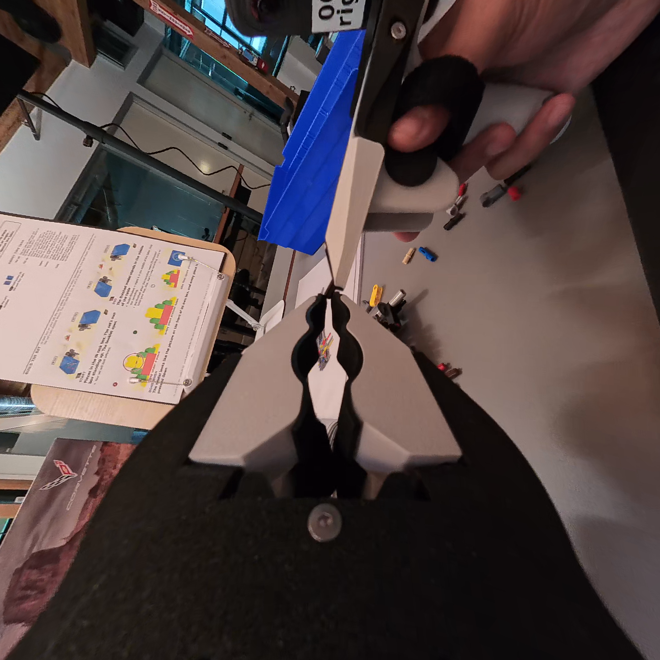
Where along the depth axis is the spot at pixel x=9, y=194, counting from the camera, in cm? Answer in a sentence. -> It's about 300.7 cm away.
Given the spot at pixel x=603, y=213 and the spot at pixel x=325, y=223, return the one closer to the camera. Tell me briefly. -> The spot at pixel x=603, y=213.
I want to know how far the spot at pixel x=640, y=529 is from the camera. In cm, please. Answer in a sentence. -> The spot at pixel x=640, y=529 sits about 10.6 cm away.
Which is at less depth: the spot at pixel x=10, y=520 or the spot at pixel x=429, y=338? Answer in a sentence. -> The spot at pixel x=429, y=338 sits closer.
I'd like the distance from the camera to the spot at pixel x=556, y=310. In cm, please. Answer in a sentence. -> That's 15.2 cm.
